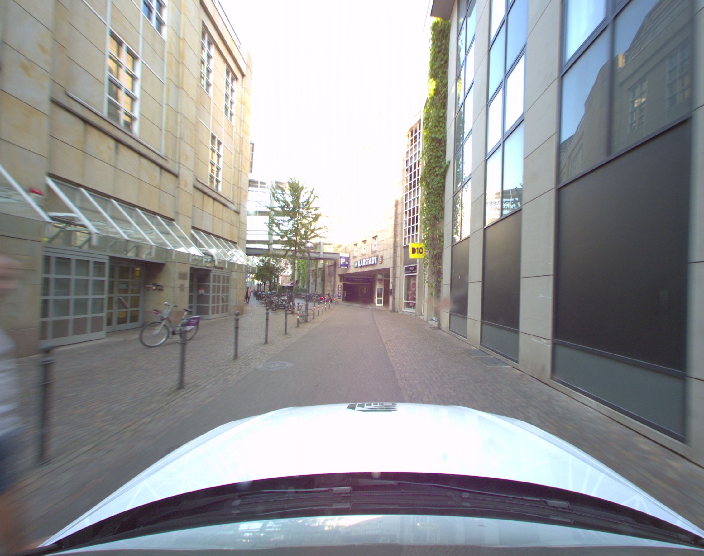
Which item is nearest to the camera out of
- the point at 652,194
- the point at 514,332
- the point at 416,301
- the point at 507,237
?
the point at 652,194

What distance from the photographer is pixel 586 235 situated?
3885 millimetres

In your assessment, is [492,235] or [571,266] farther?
[492,235]

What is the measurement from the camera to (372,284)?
35934 millimetres

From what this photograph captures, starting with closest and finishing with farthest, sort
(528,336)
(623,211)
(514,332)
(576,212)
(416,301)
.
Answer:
(623,211) < (576,212) < (528,336) < (514,332) < (416,301)

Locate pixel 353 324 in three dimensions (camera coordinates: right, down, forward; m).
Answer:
(0.12, 2.12, 13.95)

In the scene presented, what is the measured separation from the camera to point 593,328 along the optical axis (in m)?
3.69

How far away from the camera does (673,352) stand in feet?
8.79

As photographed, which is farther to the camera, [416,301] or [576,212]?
[416,301]

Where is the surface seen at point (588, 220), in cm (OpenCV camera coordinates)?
(316, -76, 389)

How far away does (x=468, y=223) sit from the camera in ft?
28.0

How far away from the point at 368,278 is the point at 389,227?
527 inches

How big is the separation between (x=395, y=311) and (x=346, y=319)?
6.18 m

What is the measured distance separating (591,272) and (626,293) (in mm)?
603

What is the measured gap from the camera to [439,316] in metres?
12.2

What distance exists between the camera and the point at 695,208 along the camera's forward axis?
254cm

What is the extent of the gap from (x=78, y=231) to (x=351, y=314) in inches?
525

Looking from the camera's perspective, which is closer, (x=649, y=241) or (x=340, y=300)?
(x=649, y=241)

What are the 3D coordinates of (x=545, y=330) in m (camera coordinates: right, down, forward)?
(3.13, 0.84, 4.67)

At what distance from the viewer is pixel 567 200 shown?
171 inches

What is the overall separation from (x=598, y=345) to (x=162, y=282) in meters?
12.6

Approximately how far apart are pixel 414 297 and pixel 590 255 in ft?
52.5

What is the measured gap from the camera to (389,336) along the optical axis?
986 cm
